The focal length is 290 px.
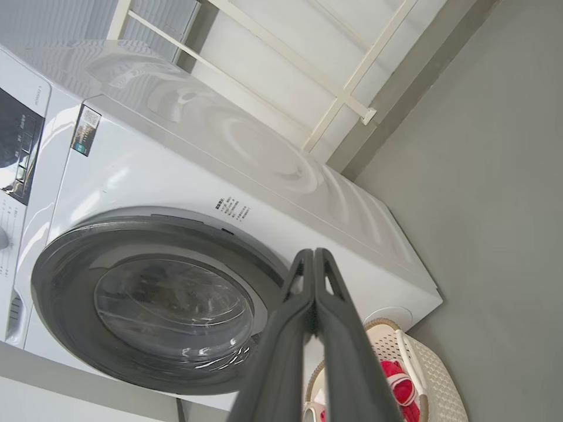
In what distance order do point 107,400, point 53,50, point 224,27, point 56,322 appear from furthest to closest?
point 107,400 > point 224,27 > point 56,322 > point 53,50

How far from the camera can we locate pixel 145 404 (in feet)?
4.638

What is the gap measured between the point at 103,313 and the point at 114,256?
16.9 centimetres

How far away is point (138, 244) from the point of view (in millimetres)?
441

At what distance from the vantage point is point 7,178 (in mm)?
425

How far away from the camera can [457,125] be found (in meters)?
0.777

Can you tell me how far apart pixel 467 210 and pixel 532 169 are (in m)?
0.150

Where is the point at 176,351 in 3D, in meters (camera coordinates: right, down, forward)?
(-0.228, 0.308, 0.641)

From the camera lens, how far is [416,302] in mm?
521

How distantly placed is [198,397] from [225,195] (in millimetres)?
526

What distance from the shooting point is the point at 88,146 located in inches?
15.78

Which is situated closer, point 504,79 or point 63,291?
point 63,291

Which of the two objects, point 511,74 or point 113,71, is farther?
point 511,74

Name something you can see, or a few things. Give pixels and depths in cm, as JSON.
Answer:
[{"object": "control panel", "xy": [6, 147], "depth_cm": 40.3}]

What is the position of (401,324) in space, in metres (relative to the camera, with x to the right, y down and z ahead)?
(0.233, 0.222, 0.544)

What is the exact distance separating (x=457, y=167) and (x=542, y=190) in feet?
0.826

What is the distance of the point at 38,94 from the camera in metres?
0.370

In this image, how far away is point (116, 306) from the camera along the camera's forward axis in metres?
0.574
